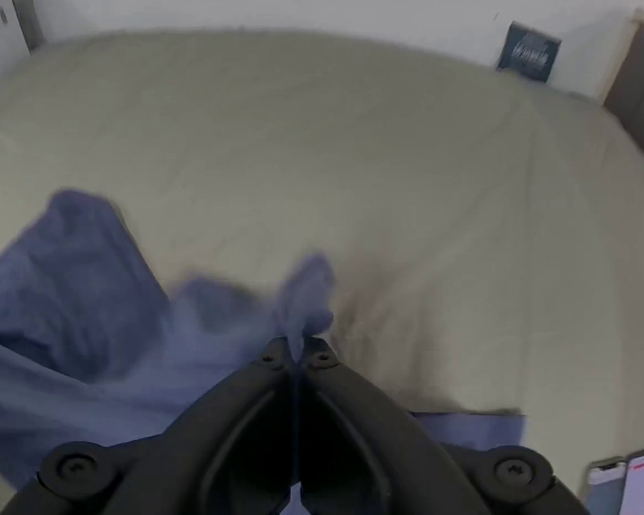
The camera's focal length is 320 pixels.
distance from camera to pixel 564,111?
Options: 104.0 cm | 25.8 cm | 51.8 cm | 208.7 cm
51.8 cm
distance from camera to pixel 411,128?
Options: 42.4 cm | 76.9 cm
42.4 cm
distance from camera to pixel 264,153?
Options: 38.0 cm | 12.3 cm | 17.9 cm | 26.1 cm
38.0 cm
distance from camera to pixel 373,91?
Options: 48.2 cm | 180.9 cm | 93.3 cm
48.2 cm
